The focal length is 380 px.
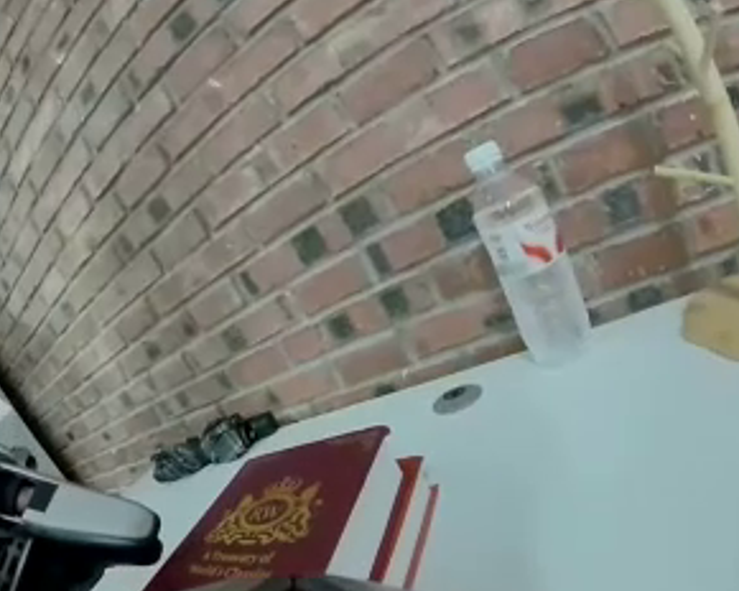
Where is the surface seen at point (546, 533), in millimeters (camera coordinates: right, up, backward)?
(117, -141, -207)

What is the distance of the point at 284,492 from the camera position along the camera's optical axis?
0.764 feet

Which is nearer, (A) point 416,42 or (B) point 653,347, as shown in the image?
(B) point 653,347

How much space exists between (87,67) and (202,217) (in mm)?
330

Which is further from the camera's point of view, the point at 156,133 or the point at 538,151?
the point at 156,133

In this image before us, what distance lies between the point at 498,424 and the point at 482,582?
17.0 centimetres

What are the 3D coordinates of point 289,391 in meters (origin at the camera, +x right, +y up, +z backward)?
(-0.125, -0.149, -0.585)

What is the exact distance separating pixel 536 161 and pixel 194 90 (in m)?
0.430

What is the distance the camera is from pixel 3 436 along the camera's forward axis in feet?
0.528

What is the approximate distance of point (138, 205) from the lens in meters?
0.550

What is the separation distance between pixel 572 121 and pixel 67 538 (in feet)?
1.839

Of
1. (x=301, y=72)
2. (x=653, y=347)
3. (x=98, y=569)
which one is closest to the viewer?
(x=98, y=569)

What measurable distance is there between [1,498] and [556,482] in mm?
363

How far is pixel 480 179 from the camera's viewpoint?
0.375m

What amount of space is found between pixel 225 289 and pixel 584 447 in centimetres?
49.5

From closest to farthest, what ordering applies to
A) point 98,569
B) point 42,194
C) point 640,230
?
1. point 98,569
2. point 640,230
3. point 42,194

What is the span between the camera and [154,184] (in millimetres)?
533

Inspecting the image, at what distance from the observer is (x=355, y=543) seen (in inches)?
7.28

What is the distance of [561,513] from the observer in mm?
218

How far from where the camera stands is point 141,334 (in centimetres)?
62.9

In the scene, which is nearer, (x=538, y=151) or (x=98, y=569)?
(x=98, y=569)

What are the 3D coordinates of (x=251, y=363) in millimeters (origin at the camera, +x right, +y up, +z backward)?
(-187, -104, -585)

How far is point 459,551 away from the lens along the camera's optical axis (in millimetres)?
222
